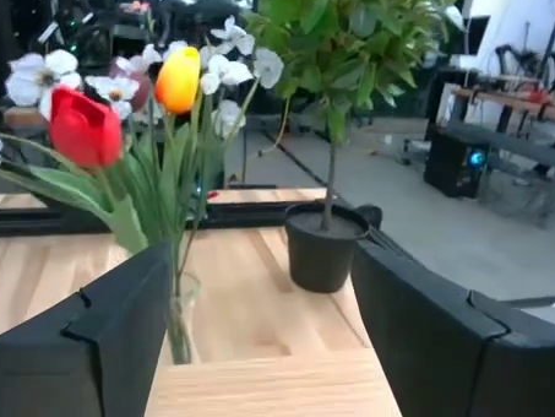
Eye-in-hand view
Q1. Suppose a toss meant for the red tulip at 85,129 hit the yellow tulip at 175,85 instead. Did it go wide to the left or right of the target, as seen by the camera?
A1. Right

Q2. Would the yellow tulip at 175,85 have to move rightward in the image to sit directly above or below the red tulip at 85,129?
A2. No

